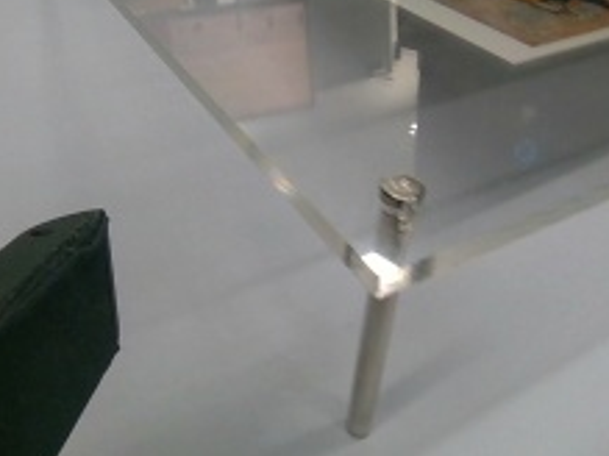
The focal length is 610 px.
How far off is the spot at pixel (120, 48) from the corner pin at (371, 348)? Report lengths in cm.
My estimate is 14.9 cm.
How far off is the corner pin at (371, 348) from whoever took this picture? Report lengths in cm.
Around 13.3 cm.
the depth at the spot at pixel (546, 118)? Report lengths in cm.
About 14.0 cm.
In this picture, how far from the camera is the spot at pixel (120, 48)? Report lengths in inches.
8.6 in.
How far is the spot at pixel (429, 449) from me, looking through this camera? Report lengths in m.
That's 0.145 m.
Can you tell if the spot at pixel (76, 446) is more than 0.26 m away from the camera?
nope
